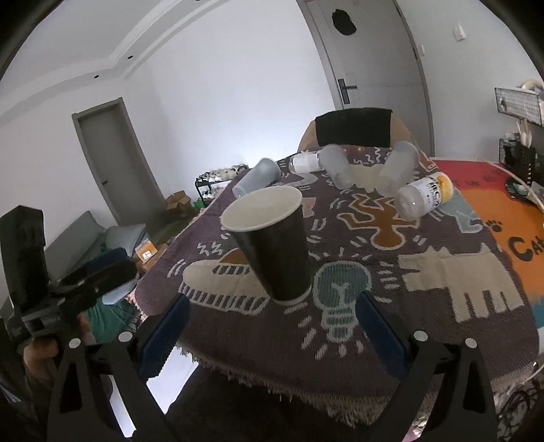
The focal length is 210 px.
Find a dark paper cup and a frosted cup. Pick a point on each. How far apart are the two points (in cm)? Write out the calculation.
Dark paper cup: pixel (267, 234), depth ≈ 18.7 cm
Frosted cup: pixel (267, 172), depth ≈ 62.9 cm
Offset across the image ≈ 18.8 cm
Depth offset = 62.9 - 18.7 = 44.2 cm
Total distance = sqrt(offset across the image^2 + depth offset^2) = sqrt(18.8^2 + 44.2^2) = 48.0 cm
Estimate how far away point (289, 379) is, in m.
0.185
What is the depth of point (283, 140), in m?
1.888
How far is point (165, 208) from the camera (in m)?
2.796
